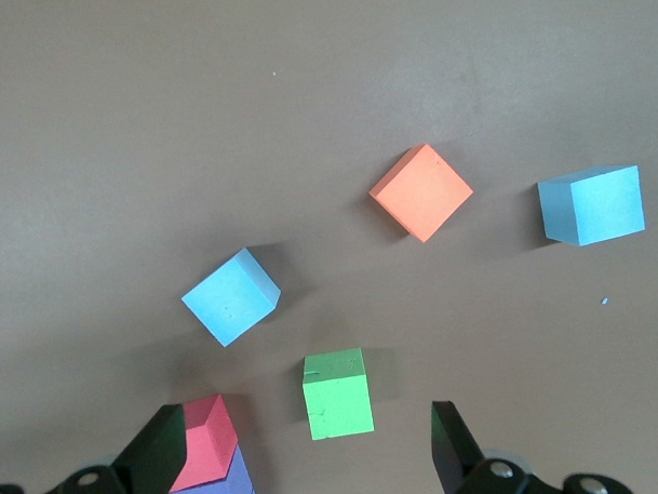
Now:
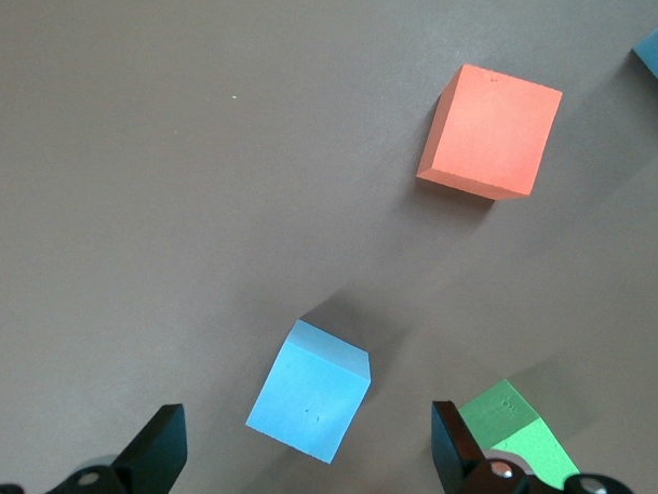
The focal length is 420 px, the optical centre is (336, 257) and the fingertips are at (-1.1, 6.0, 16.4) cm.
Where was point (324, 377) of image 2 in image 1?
[246, 292]
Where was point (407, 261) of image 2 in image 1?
[336, 244]
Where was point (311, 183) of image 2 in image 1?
[298, 160]
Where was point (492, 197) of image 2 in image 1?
[408, 230]
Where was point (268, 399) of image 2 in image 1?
[204, 289]
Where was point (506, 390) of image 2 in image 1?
[356, 354]
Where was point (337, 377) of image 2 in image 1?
[254, 296]
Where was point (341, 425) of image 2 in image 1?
[242, 327]
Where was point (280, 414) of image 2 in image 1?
[207, 302]
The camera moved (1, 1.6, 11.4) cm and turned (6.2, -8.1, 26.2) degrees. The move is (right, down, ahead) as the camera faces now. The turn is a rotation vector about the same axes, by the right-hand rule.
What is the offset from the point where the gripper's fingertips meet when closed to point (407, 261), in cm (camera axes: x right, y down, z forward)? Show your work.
Match in image 1: (336, 244)
Lens distortion: small
With the camera's turn undone = (336, 244) rotated by (-6.2, 8.1, -26.2) degrees = (398, 276)
Disparity in y = 276 - 261 = 15 px
Pixels from centre = 276 - 257 = 19 px
Depth = (focal length * move down - pixels from centre * move ahead) / disparity = (420 * 1.6 - 19 * 11.4) / 15 = (672 - 216.6) / 15 = 455.4 / 15 = 30.4 cm
Right of the camera = (x - centre x) * depth / focal length = (407 - 336) * 30.4 / 420 = 5.1 cm
Down from the camera = (y - centre y) * depth / focal length = (261 - 257) * 30.4 / 420 = 0.3 cm
From the fingertips = (right, down, depth) - fingertips = (5.1, 0.3, 30.4) - (-1.1, 6.0, 16.4) = (6.2, -5.7, 14.0) cm
Would the fingertips close on that exact spot? no
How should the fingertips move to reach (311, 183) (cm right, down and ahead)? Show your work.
Match in image 1: (298, 160)
Lens distortion: small
With the camera's turn undone = (298, 160) rotated by (-6.2, 8.1, -26.2) degrees = (328, 219)
Disparity in y = 219 - 183 = 36 px
Pixels from centre = 219 - 257 = -38 px
Depth = (focal length * move down - pixels from centre * move ahead) / disparity = (420 * 1.6 - (-38) * 11.4) / 36 = (672 - (-433.2)) / 36 = 1105.2 / 36 = 30.7 cm
Right of the camera = (x - centre x) * depth / focal length = (311 - 336) * 30.7 / 420 = -1.8 cm
Down from the camera = (y - centre y) * depth / focal length = (183 - 257) * 30.7 / 420 = -5.4 cm
From the fingertips = (right, down, depth) - fingertips = (-1.8, -5.4, 30.7) - (-1.1, 6.0, 16.4) = (-0.7, -11.4, 14.3) cm
Would the fingertips close on that exact spot? no
